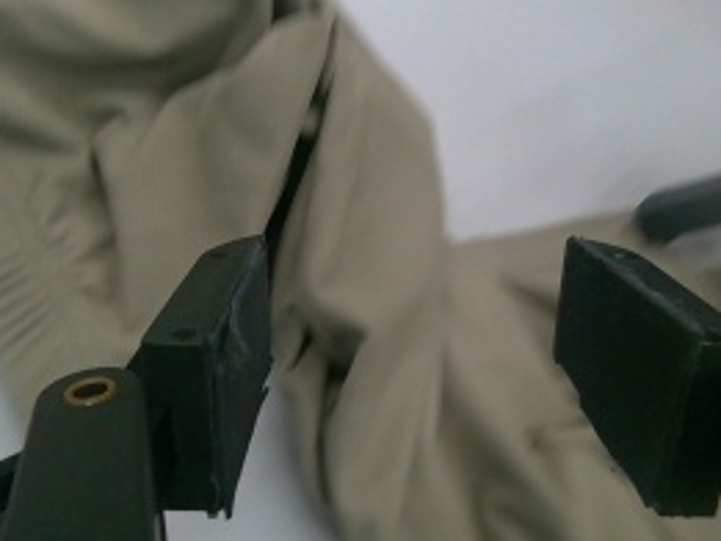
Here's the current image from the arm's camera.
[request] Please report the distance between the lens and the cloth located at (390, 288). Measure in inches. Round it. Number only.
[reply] 7
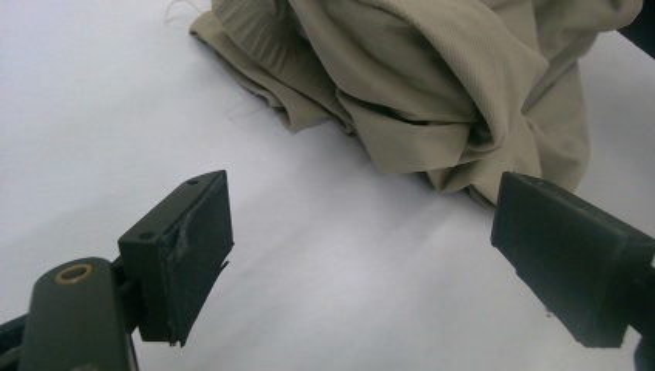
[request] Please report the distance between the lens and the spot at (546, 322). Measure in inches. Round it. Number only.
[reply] 7
